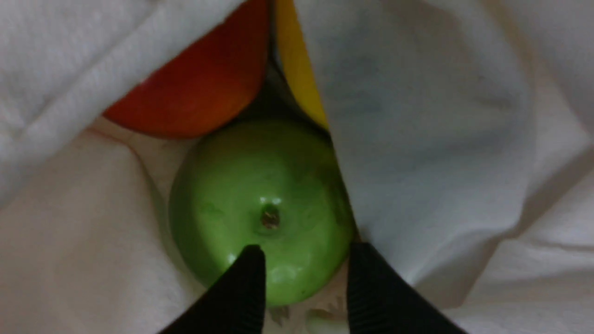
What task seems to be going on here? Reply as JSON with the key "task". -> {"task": "reaching for a round fruit-like object lying among folds of cloth"}
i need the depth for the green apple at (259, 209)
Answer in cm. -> 12.0 centimetres
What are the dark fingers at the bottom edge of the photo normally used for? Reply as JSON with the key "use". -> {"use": "gripping and picking up objects"}
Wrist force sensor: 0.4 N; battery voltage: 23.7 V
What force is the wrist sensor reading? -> 0.4 N
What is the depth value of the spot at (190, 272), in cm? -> 13.2 centimetres
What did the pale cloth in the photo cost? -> Can't tell from the photo.
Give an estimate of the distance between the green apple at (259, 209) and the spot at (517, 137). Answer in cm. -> 7.0 centimetres
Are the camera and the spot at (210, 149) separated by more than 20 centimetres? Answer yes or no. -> no
